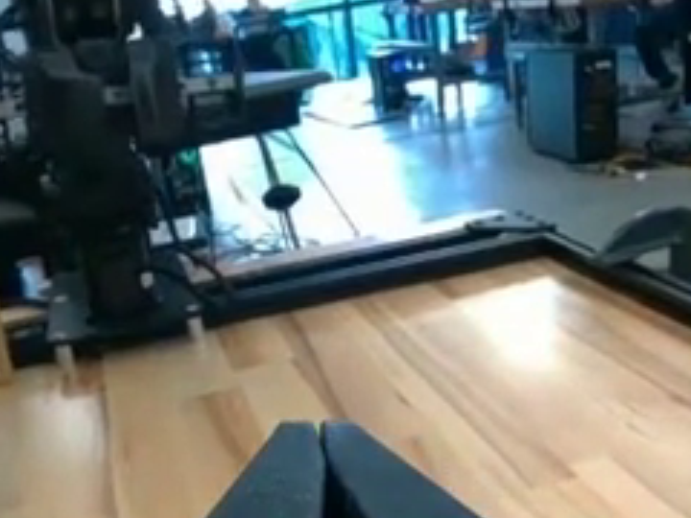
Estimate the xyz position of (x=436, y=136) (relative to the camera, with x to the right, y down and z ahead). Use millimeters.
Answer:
(510, -709, 5589)

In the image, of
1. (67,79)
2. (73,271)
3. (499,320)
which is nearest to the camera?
(67,79)

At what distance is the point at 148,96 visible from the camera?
1.851ft

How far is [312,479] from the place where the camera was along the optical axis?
0.088 meters

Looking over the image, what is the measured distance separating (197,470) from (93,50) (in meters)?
0.268

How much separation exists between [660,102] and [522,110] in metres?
0.702

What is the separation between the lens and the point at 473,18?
5636 mm

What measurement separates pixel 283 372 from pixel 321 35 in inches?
197.48

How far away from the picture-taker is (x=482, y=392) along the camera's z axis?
23.11 inches

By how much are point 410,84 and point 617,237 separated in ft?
17.048

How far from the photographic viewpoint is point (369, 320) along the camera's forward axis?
73.1cm

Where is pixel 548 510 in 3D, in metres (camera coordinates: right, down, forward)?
(0.095, 0.120, 0.452)

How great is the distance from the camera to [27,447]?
581 mm

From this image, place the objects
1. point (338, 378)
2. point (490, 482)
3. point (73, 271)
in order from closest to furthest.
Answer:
point (490, 482)
point (338, 378)
point (73, 271)

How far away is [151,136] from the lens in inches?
22.87

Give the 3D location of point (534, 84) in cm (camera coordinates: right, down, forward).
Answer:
(96.9, -90.8, 507.9)

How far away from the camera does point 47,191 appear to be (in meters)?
0.695

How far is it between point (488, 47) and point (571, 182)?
1.559 metres

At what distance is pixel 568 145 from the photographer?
487.9cm

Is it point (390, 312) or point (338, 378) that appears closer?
point (338, 378)

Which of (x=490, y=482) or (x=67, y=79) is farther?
(x=67, y=79)

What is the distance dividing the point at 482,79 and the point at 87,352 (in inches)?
210.07

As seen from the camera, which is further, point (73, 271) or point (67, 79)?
point (73, 271)
